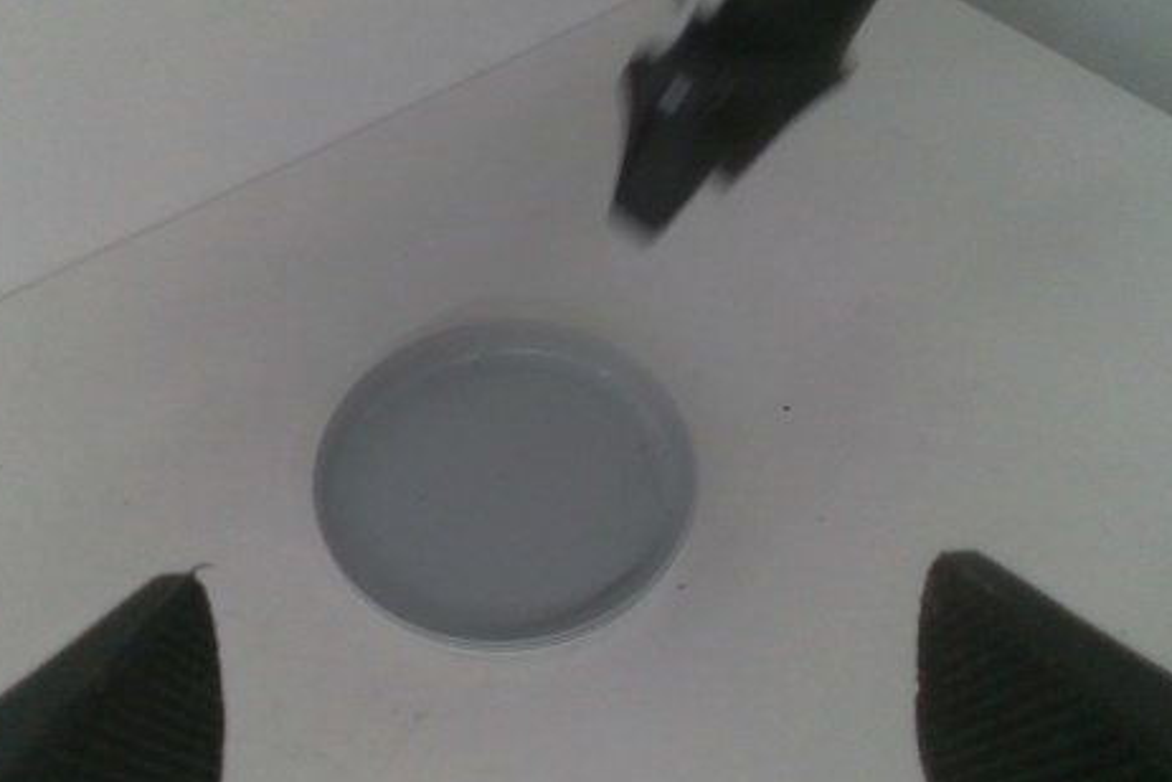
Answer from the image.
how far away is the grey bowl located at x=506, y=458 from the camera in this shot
58.2 centimeters.

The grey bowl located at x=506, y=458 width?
18.5 centimeters.

